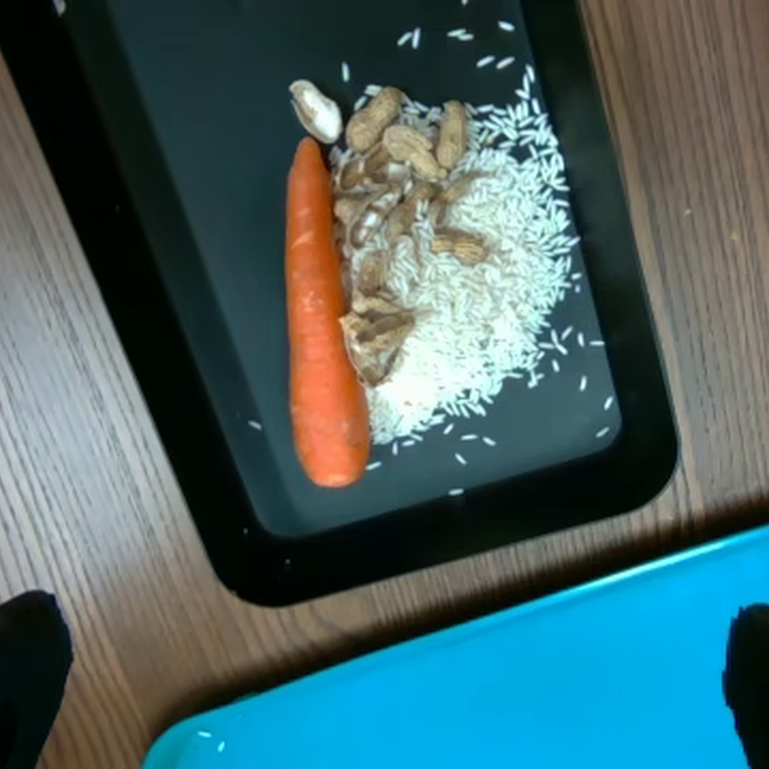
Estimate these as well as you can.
Q1. For the gripper to line up with the black tray at (152,77), what vertical move in the end effector's frame is needed? Round it. Reply in plain English.
A1. Target offset 0.06 meters up.

Q2. How far across, left or right, is the black tray at (152,77) from the jaws? Round it. Reply in plain English.
A2. About 0.10 meters left, I think.

Q3. Is the fingertip distance to the carrot at (327,404) shorter than 0.27 meters? Reply YES or NO.
A3. YES

Q4. Estimate the camera's range to the black tray at (152,77). Round it. Reply in plain English.
A4. 0.27 meters, roughly.

